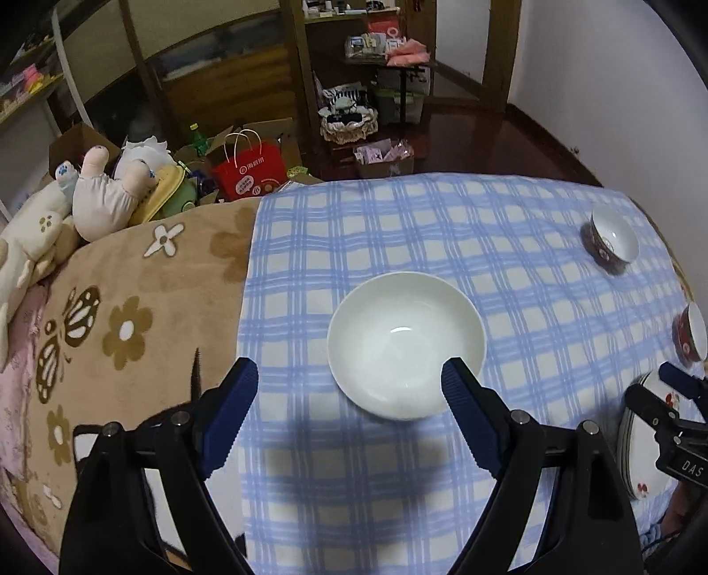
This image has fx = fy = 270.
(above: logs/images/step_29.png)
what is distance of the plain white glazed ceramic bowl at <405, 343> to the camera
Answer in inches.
10.9 inches
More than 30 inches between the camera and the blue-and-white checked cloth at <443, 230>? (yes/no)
no
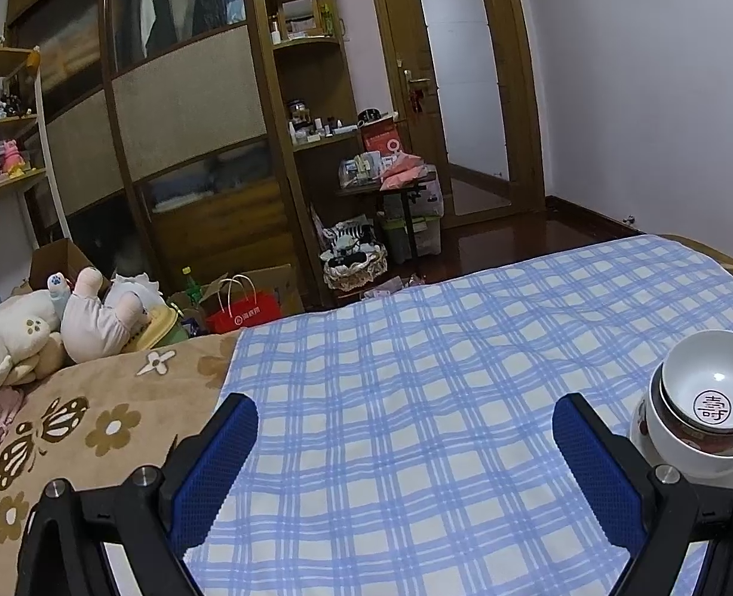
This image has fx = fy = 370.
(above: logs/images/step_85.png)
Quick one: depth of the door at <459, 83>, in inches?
74.2 inches
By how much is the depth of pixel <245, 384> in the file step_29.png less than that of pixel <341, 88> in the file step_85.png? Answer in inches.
54.7 inches
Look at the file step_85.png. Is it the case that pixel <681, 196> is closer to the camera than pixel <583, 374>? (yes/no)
no
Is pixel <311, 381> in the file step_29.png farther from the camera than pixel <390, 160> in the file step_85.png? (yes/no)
no
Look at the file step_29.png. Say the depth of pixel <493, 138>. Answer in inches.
54.4 inches
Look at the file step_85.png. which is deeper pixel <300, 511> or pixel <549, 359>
pixel <549, 359>
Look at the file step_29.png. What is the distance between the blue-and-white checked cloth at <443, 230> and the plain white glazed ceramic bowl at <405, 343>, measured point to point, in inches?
6.6 inches
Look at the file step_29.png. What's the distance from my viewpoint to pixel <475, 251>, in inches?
12.9 inches
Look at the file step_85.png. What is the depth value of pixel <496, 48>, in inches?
68.5 inches
